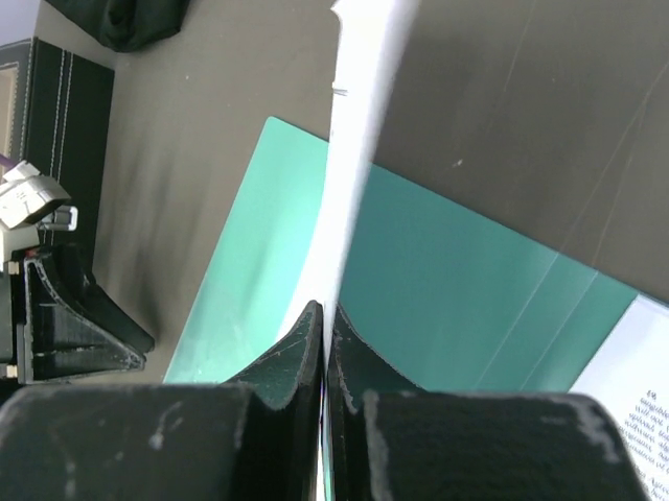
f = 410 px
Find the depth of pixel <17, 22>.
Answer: around 58.1 centimeters
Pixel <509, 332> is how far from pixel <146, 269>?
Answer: around 34.0 centimeters
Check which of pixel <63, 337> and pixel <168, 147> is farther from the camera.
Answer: pixel <168, 147>
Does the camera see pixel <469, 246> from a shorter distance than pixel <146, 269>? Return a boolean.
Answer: true
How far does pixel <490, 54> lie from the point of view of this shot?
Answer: around 24.1 centimeters
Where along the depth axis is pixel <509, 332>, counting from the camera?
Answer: around 23.0 centimeters
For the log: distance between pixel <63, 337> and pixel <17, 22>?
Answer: around 53.2 centimeters
